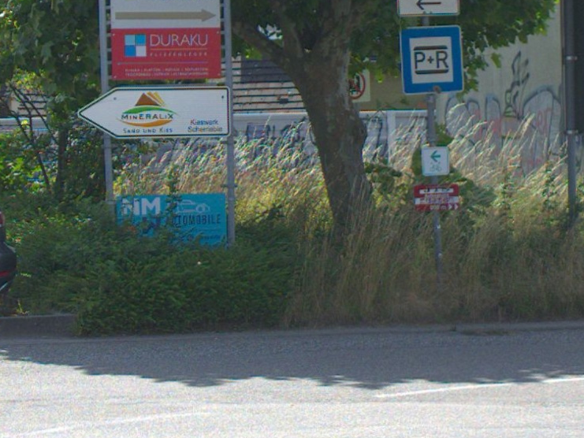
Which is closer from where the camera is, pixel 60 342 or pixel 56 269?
pixel 60 342

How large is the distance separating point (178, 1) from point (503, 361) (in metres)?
5.04

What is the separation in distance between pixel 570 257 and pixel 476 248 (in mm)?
913

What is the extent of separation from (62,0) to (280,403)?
332 inches

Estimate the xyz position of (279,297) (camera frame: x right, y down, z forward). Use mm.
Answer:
(-106, 663, 23128)

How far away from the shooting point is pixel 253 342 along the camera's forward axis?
873 inches

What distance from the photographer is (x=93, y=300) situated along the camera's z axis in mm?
22698

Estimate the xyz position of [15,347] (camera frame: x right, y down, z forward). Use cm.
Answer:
(-224, 103, 2180)

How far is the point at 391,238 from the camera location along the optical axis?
23.6 m

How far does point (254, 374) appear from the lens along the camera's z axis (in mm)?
19904

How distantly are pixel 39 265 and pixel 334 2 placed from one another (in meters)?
3.72

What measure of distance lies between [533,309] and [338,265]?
175cm

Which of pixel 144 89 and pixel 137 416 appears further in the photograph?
pixel 144 89

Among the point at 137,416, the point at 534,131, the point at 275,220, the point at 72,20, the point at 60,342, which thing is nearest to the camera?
the point at 137,416

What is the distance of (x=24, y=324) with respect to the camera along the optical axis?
22115 mm

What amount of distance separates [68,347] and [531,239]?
194 inches

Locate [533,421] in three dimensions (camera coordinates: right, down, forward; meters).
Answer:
(1.48, 1.24, 16.67)

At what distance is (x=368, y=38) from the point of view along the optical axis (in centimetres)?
2589

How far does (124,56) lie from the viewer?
1007 inches

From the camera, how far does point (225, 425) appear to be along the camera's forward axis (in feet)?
53.8

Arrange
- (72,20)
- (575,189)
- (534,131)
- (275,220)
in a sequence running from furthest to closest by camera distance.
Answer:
(534,131) → (575,189) → (275,220) → (72,20)

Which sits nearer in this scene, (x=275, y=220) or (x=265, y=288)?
(x=265, y=288)

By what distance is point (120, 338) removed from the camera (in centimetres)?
2234
